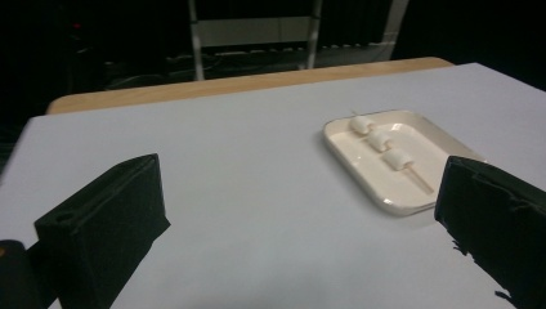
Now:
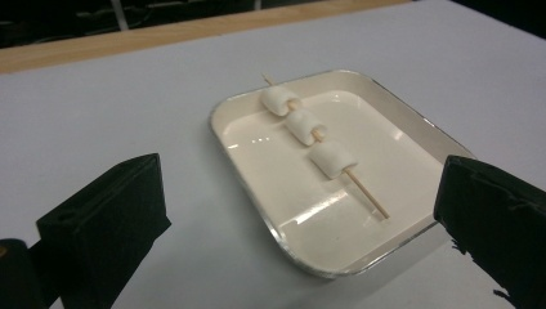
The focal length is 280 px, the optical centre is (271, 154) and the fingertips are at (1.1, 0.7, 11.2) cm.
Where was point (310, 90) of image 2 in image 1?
[381, 121]
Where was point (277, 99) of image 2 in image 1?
[362, 123]
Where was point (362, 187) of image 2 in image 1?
[418, 176]
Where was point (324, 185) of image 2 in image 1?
[393, 173]
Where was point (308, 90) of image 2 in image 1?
[379, 121]
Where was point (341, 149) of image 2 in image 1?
[405, 153]
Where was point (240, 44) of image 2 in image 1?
[328, 89]
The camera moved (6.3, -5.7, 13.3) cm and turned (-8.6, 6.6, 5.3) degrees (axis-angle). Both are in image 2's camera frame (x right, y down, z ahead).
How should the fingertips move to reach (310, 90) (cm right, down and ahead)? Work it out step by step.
Same point in image 1: (381, 121)
Lens distortion: small
Without the rotation = (381, 121) rotated by (8.6, -6.6, -5.3) degrees = (343, 71)
Shift in x = 343 - 310 = 33 px
Pixels from centre = 343 - 271 = 72 px
Depth = (focal length · move right - pixels from centre · move ahead) / shift = (280 · 6.3 - 72 · 13.3) / 33 = (1764 - 957.6) / 33 = 806.4 / 33 = 24.4 cm
Right of the camera = (x - centre x) · depth / focal length = (310 - 271) · 24.4 / 280 = 3.4 cm
Down from the camera = (y - centre y) · depth / focal length = (90 - 154) · 24.4 / 280 = -5.6 cm
Offset = (right, down, depth) - fingertips = (3.4, -5.6, 24.4) - (1.1, 0.7, 11.2) = (2.3, -6.3, 13.2) cm
Between the fingers? no
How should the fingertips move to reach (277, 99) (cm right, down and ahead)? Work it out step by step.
Same point in image 1: (362, 123)
Lens distortion: small
Without the rotation = (362, 123) rotated by (8.6, -6.6, -5.3) degrees = (324, 74)
Shift in x = 324 - 277 = 47 px
Pixels from centre = 324 - 271 = 53 px
Depth = (focal length · move right - pixels from centre · move ahead) / shift = (280 · 6.3 - 53 · 13.3) / 47 = (1764 - 704.9) / 47 = 1059.1 / 47 = 22.5 cm
Right of the camera = (x - centre x) · depth / focal length = (277 - 271) · 22.5 / 280 = 0.5 cm
Down from the camera = (y - centre y) · depth / focal length = (99 - 154) · 22.5 / 280 = -4.4 cm
Offset = (right, down, depth) - fingertips = (0.5, -4.4, 22.5) - (1.1, 0.7, 11.2) = (-0.6, -5.1, 11.3) cm
Between the fingers? no
